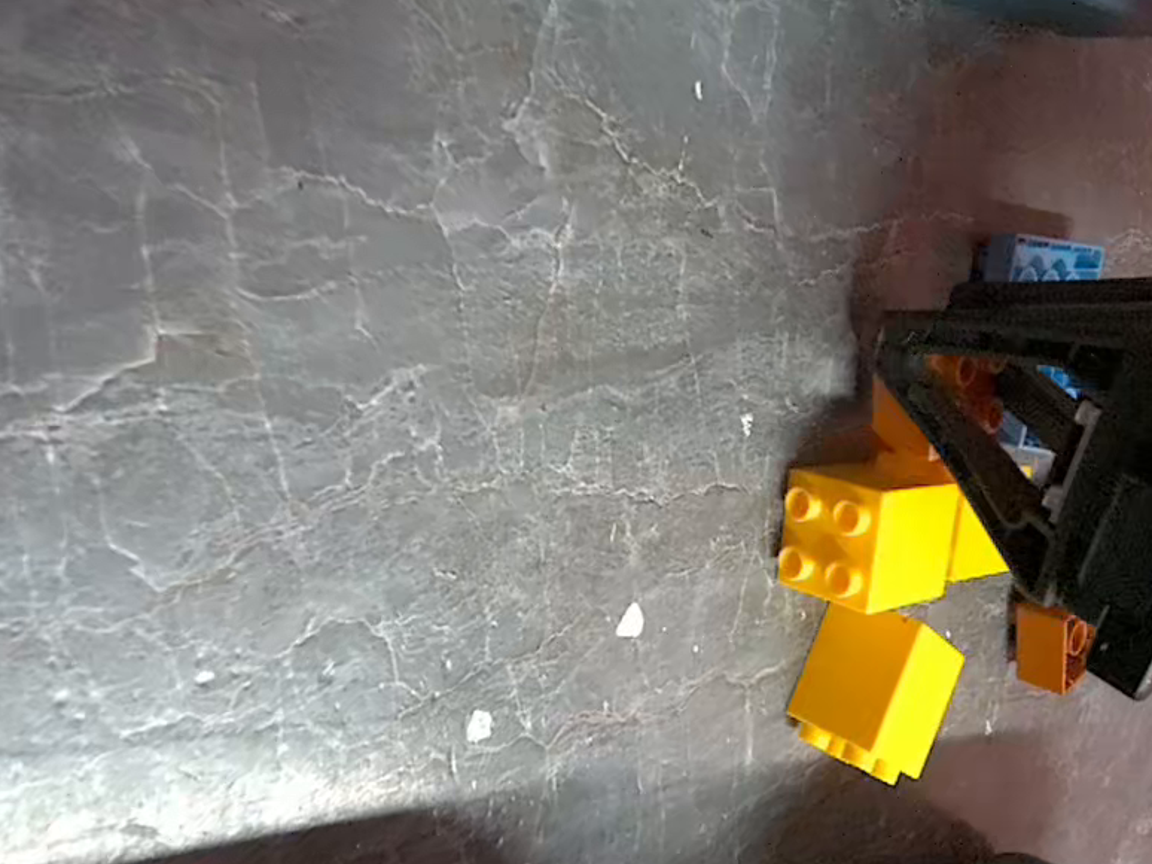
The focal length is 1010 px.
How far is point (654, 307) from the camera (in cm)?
24.0
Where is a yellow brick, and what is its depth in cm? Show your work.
Location: (881, 672)
Edges: (846, 761), (904, 617)
Span in pixels = sqrt((904 - 846)^2 + (761 - 617)^2) = 155 px
Actual span ≈ 4.3 cm
Distance from the camera = focal length * actual span / span in pixels = 1010 * 4.3 / 155 = 28.0 cm
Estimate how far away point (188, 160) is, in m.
0.166
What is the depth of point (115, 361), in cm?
16.4
